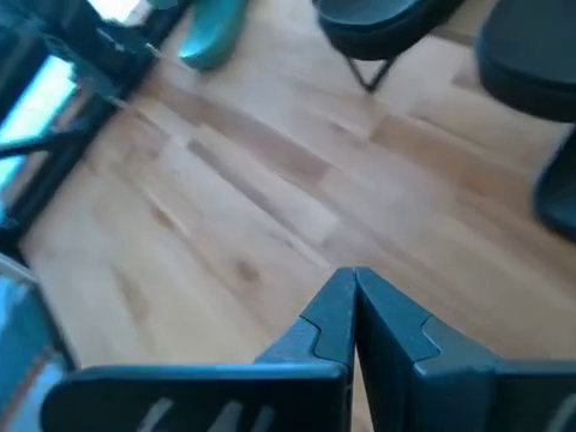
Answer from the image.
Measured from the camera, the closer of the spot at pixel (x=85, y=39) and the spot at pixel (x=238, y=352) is the spot at pixel (x=238, y=352).
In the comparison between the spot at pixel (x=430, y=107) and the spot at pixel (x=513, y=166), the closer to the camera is the spot at pixel (x=513, y=166).
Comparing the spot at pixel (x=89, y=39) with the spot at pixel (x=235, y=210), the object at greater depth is the spot at pixel (x=89, y=39).
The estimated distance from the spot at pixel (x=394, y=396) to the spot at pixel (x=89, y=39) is 724 mm.
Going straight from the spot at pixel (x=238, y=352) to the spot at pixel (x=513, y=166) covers 333 mm.
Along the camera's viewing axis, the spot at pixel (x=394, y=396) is 66 mm out.
